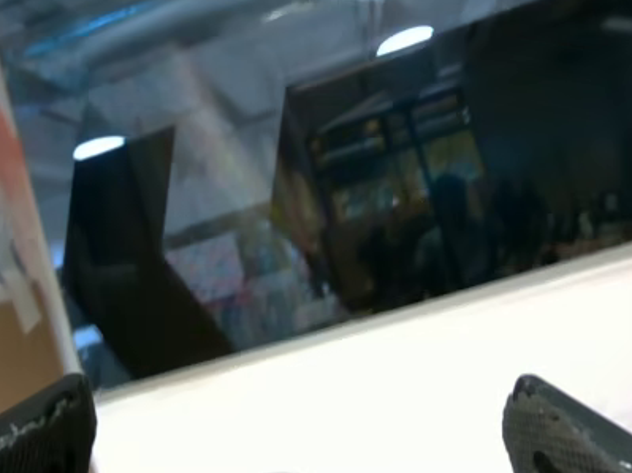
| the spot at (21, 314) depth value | 79.8 centimeters |
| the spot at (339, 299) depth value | 86.1 centimeters |
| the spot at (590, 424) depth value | 7.3 centimeters |
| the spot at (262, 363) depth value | 85.5 centimeters |
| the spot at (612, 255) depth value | 80.6 centimeters |
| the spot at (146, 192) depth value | 88.3 centimeters |
